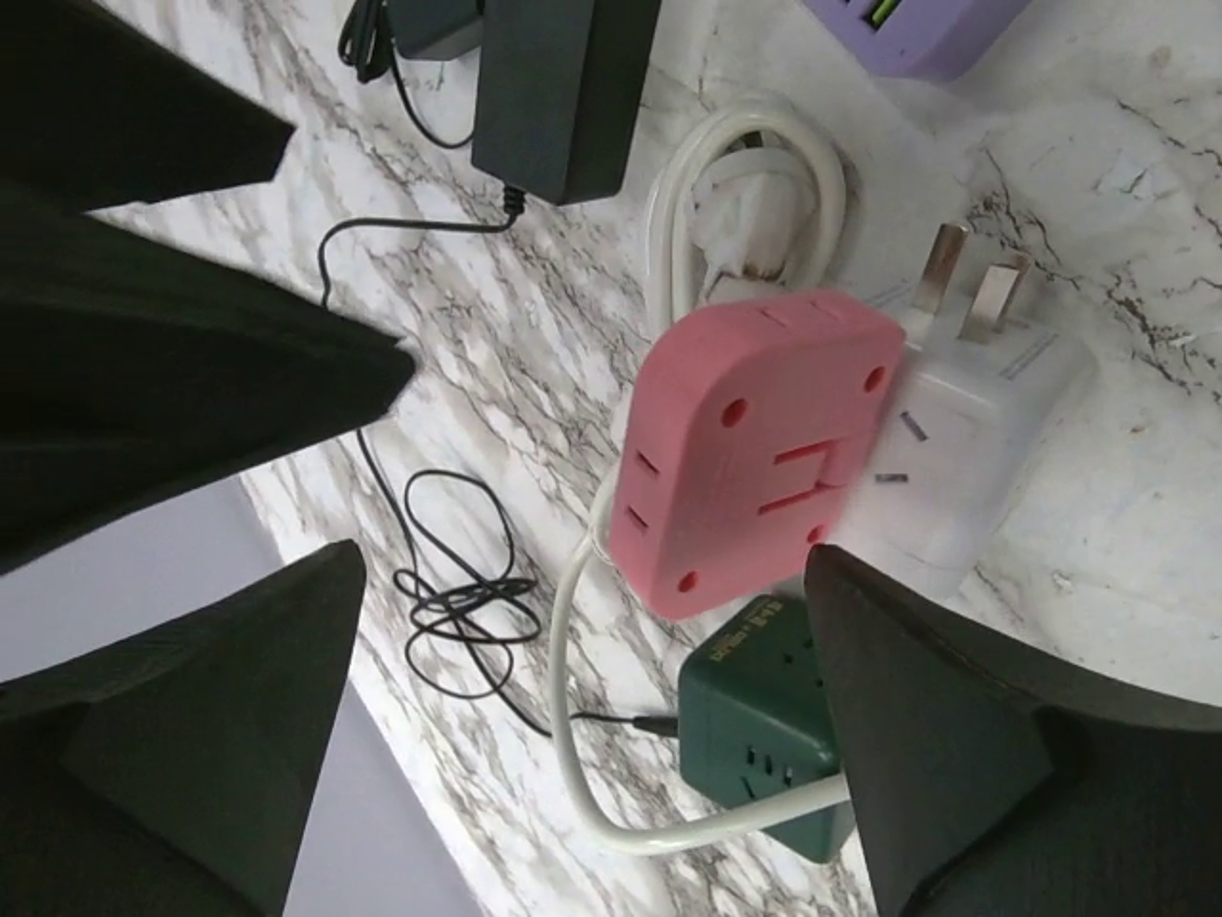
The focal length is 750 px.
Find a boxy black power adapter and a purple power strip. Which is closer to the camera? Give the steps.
Boxy black power adapter: pixel (566, 62), depth ~ 21.8 cm
Purple power strip: pixel (930, 39), depth ~ 15.4 cm
Comparison: 15.4 < 21.8
Answer: purple power strip
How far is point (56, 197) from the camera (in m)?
0.145
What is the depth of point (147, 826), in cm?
8.1
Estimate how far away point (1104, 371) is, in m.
0.181
